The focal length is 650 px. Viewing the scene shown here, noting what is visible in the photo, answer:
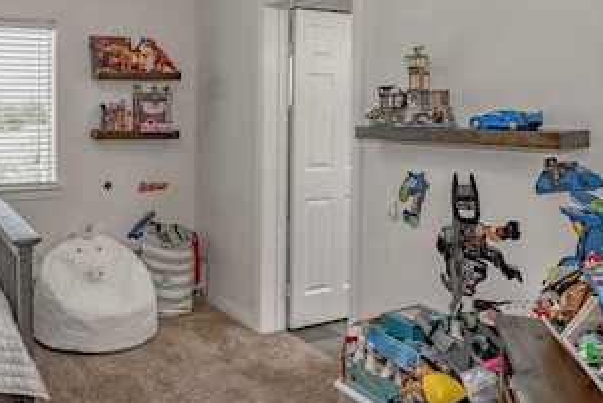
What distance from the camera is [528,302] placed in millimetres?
2413

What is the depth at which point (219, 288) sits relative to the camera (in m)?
4.38

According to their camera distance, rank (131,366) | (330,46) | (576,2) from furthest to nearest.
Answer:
1. (330,46)
2. (131,366)
3. (576,2)

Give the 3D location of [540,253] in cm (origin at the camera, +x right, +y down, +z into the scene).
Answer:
(79, 16, 245)

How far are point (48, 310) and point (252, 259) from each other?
123 cm

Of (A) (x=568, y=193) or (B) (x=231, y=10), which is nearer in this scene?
(A) (x=568, y=193)

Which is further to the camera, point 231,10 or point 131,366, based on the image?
point 231,10

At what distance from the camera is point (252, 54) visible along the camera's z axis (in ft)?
12.5

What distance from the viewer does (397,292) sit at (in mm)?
3032

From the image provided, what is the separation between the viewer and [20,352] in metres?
2.41

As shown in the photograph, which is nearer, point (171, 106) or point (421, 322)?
point (421, 322)

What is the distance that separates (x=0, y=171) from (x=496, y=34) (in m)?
2.94

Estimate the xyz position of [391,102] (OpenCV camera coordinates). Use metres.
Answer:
(0.36, -0.42, 2.80)

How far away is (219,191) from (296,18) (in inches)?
48.8

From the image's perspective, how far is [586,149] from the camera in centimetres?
227

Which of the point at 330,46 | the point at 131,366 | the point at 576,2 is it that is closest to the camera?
the point at 576,2

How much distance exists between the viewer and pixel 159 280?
413cm

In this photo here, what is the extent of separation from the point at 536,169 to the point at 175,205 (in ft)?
8.77

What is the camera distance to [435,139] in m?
2.53

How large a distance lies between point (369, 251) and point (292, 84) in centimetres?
119

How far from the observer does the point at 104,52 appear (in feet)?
13.1

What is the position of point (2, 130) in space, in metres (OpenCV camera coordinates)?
(-1.87, -0.44, 3.82)

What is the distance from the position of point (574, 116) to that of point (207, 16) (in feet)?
8.75
